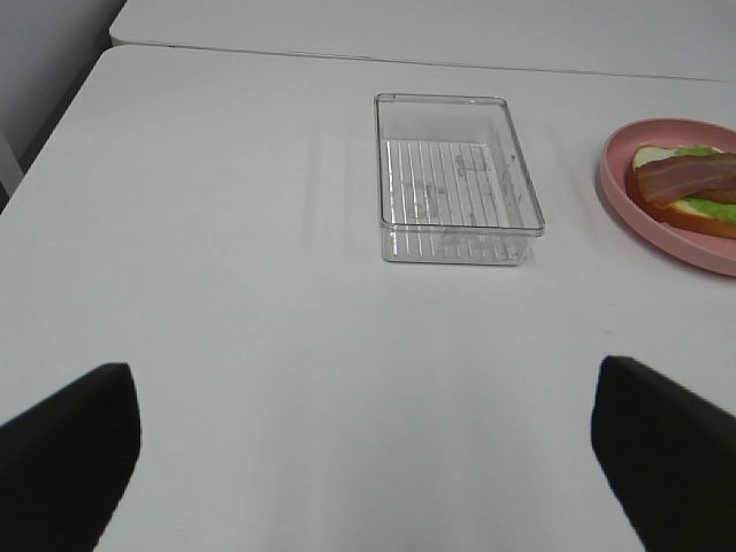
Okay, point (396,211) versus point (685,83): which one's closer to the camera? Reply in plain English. Of point (396,211) and point (685,83), the one in front from the camera's view is point (396,211).
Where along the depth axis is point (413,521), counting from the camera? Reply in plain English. The z-distance from the camera to point (413,521) is 0.337 m.
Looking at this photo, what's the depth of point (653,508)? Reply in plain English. The range from the camera to point (653,508) is 0.101 m.
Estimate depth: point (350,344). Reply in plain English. In this image, the depth of point (350,344) is roughly 0.420 m.
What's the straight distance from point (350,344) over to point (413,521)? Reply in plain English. The actual distance between point (350,344) and point (413,521) is close to 0.129 m.
